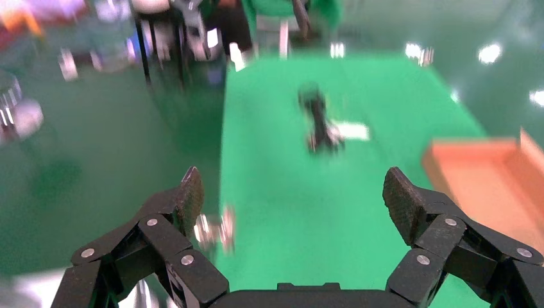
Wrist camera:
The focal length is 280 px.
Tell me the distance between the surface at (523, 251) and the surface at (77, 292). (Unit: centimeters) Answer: 13.1 cm
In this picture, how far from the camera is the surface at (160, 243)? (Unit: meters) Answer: 0.089 m
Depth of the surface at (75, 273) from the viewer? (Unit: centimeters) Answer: 7.9 cm
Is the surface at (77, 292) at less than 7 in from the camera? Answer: yes
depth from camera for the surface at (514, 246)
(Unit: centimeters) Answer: 8.9 cm
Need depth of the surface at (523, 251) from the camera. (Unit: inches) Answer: 3.4 in
